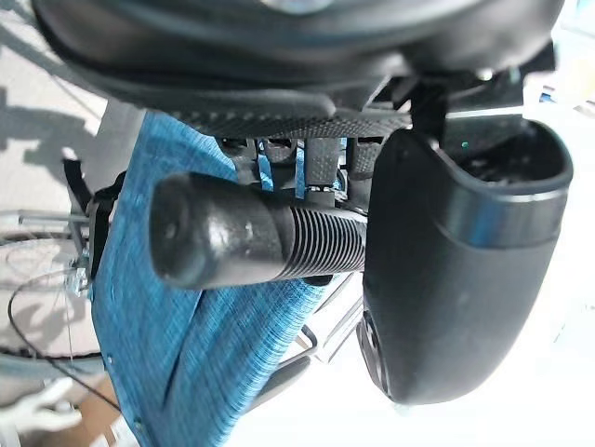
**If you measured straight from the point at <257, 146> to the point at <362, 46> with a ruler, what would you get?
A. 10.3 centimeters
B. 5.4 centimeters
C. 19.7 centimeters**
A

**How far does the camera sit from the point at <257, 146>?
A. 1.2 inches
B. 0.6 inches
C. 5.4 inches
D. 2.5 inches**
C

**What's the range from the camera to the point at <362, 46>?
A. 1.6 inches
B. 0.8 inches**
A

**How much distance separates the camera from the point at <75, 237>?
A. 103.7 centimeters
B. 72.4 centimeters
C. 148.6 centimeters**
B

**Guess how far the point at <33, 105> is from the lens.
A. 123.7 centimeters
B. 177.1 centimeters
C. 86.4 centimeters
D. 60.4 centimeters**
D

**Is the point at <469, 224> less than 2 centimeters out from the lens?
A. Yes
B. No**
B

